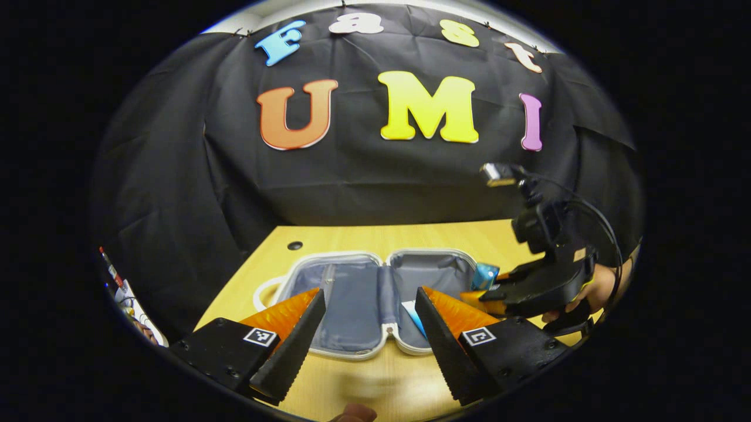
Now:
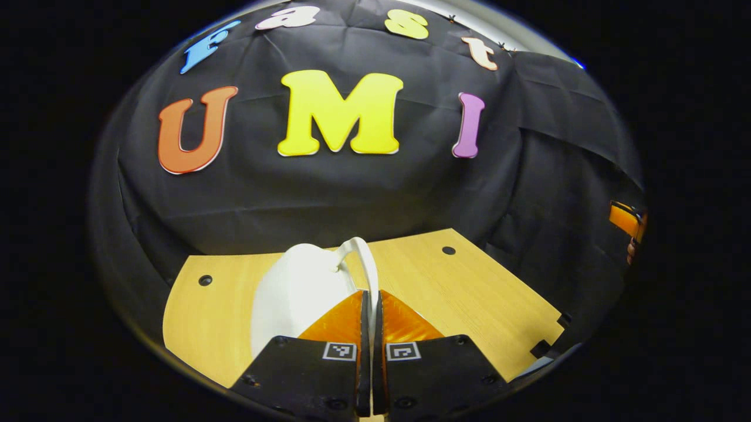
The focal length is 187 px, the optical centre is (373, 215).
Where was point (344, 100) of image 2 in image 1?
[432, 97]
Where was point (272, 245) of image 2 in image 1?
[366, 219]
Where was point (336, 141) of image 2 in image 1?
[429, 130]
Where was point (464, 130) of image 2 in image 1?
[529, 127]
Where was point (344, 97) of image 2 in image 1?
[431, 95]
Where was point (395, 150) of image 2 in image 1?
[476, 140]
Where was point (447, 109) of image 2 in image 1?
[512, 108]
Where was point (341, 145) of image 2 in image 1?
[432, 133]
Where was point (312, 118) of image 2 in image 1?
[408, 110]
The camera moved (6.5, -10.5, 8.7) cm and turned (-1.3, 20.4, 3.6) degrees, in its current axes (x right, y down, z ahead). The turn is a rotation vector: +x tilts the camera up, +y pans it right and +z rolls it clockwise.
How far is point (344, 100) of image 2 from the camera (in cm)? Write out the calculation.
In image 1: (432, 97)
Lens distortion: too large to triangulate
Depth ≈ 41.3 cm
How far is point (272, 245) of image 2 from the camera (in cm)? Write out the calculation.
In image 1: (366, 219)
Lens distortion: too large to triangulate
Depth ≈ 54.7 cm
